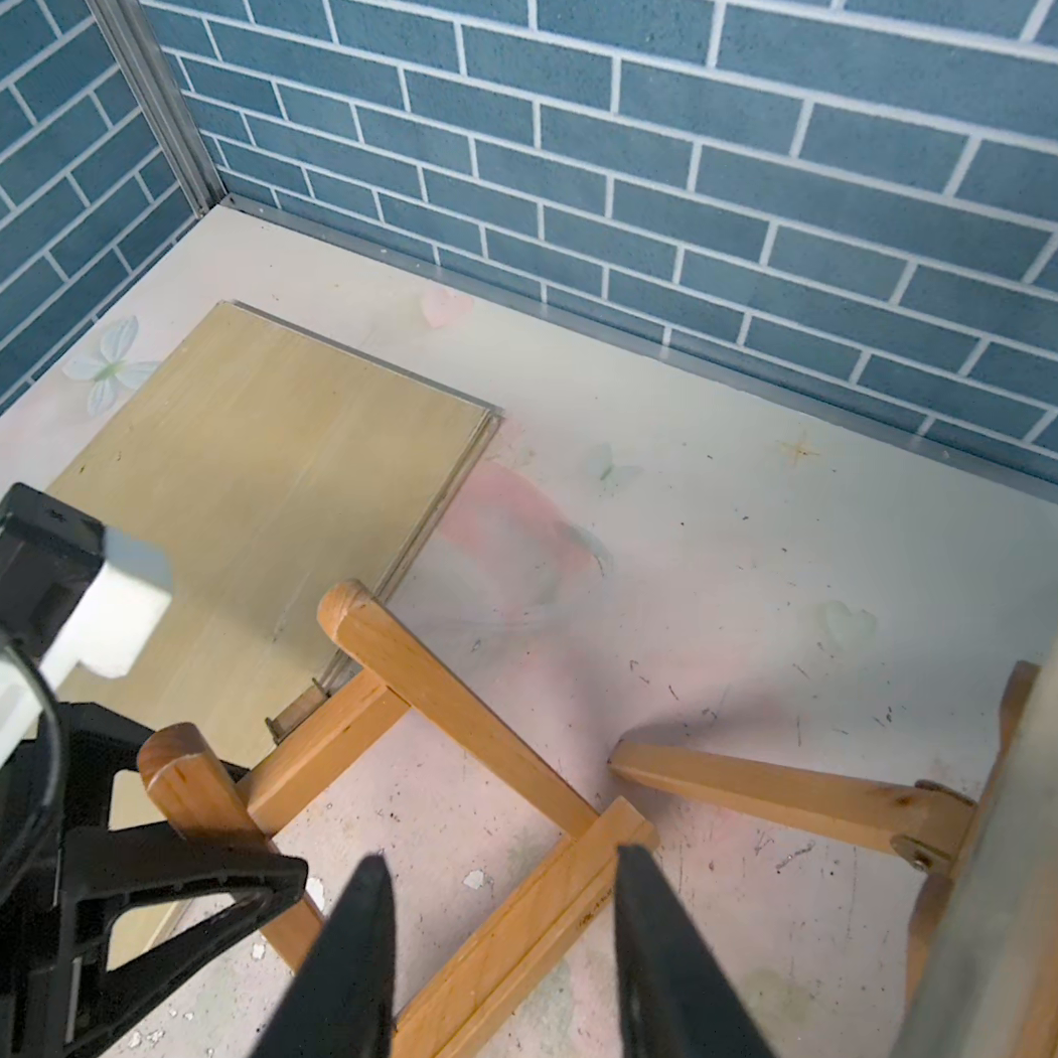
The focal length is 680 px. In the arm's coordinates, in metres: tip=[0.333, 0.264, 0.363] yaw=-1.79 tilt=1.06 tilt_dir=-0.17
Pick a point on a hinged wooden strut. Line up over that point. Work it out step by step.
Hinged wooden strut: at (765, 793)
Going straight down, the gripper lands at: (548, 952)
Offset right in the image ~ 0.103 m
Offset up in the image ~ 0.055 m
Image right, in the arm's axes = (cos(yaw), sin(yaw)) = (cos(-1.79), sin(-1.79)) = (-0.217, -0.976)
Image up, in the arm's axes = (-sin(yaw), cos(yaw)) = (0.976, -0.217)
Move = offset right * image right + offset up * image up = 0.103 * (-0.217, -0.976) + 0.055 * (0.976, -0.217) = (0.031, -0.112) m
New position = tip + move = (0.333, 0.264) + (0.031, -0.112) = (0.364, 0.152) m
Length of the move = sqrt(0.031**2 + (-0.112)**2) = 0.116 m
Already lined up (within 0.02 m)? 0.116 >= 0.02, so no
